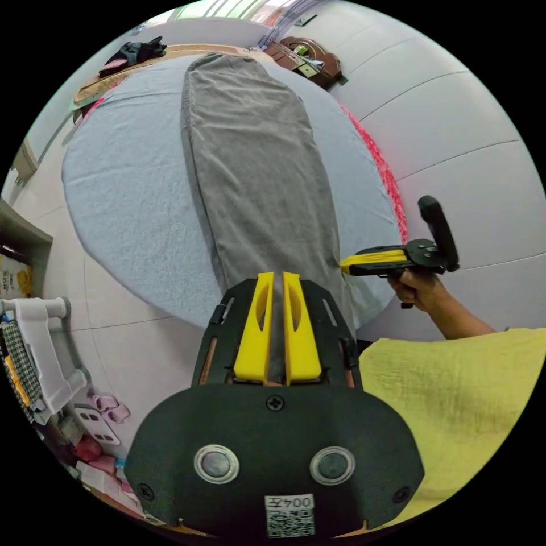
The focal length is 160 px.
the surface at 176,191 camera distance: 236 mm
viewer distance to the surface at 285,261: 331 mm
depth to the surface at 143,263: 206 mm
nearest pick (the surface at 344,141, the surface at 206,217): the surface at 206,217
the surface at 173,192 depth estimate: 233 mm
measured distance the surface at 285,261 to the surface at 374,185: 740 mm
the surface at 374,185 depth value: 655 mm
